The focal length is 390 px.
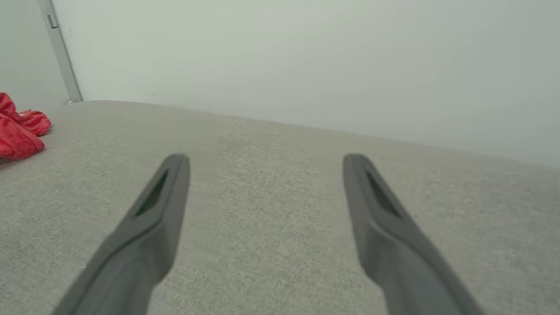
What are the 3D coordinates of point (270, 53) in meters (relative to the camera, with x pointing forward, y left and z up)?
(0.683, 0.017, 0.187)

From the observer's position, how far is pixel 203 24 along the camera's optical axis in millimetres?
721

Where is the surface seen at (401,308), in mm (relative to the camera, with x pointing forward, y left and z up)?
(72, -22, -28)

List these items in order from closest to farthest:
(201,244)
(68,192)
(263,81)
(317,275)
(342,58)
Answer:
(317,275)
(201,244)
(68,192)
(342,58)
(263,81)

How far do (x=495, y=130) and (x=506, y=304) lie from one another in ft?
1.295

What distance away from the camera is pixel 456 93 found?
0.573 metres

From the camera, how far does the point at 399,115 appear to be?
2.054 ft

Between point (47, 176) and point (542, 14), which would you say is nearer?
point (47, 176)

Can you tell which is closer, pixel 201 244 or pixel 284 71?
pixel 201 244

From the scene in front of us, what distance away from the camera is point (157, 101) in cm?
87.6

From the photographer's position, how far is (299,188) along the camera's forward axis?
362mm

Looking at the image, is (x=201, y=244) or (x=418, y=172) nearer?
(x=201, y=244)

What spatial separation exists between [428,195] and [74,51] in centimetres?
92.5

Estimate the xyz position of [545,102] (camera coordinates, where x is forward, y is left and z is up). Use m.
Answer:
(0.526, -0.358, 0.075)

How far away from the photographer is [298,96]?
2.285 ft

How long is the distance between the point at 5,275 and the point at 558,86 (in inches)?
25.53

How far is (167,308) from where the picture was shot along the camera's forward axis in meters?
0.251

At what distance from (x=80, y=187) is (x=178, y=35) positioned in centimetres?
47.2

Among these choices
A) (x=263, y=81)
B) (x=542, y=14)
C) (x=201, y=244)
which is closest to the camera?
(x=201, y=244)

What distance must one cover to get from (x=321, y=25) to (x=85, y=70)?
65.1 centimetres

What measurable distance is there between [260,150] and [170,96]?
0.483 m

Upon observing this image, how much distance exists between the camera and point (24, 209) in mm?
354

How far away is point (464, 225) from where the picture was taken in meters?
0.309
